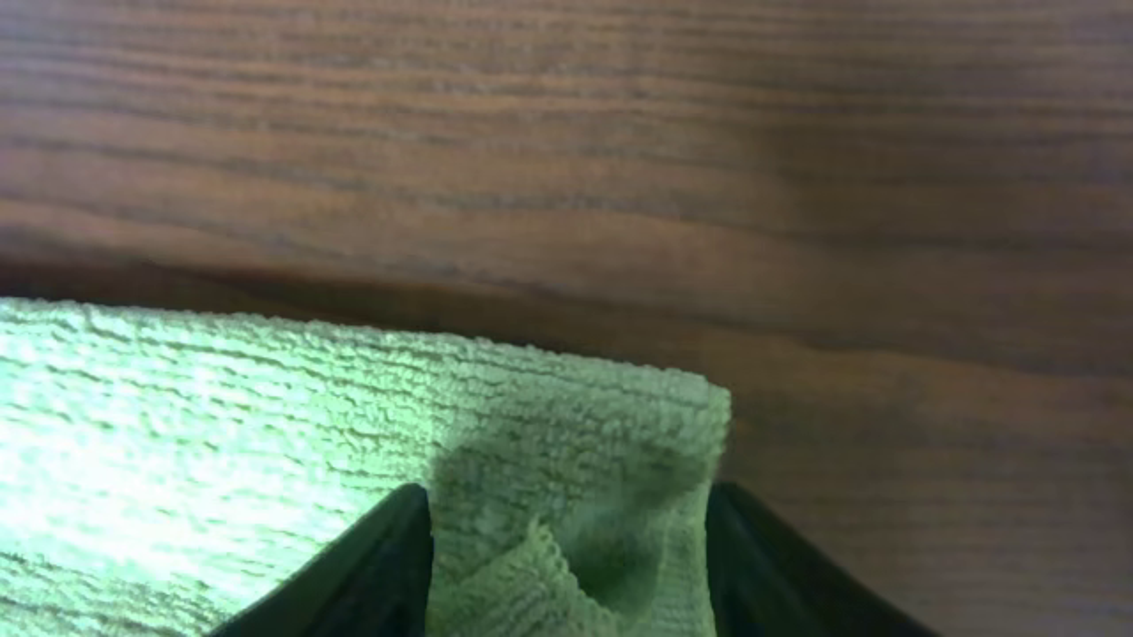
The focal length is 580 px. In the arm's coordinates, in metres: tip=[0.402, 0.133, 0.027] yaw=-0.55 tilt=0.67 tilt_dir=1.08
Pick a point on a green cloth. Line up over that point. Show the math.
Green cloth: at (215, 434)
Where the gripper would land: (562, 522)
Gap right in the picture ≈ -0.065 m
Gap up in the picture ≈ 0.015 m
Picture right, in the arm's axes = (cos(yaw), sin(yaw)) = (cos(-0.55), sin(-0.55)) = (0.853, -0.523)
Picture up, in the arm's axes = (-sin(yaw), cos(yaw)) = (0.523, 0.853)
Move = gap right × picture right + gap up × picture up = -0.065 × (0.853, -0.523) + 0.015 × (0.523, 0.853) = (-0.048, 0.047) m
Goal = tip + move = (0.402, 0.133) + (-0.048, 0.047) = (0.354, 0.180) m
Length of the move = √((-0.048)² + 0.047²) = 0.067 m
Lined up before moving (within 0.02 m)? 0.067 ≥ 0.02, so no
